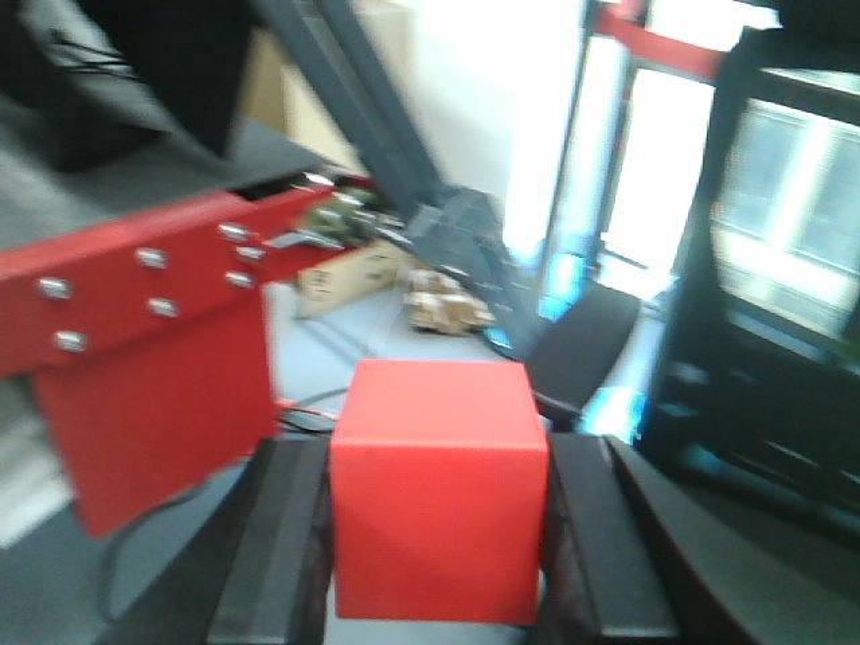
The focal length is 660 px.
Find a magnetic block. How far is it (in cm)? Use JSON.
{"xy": [440, 450], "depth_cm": 9.7}
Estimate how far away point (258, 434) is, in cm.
88.1
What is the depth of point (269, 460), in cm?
9.6
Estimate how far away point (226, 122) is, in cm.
67.0
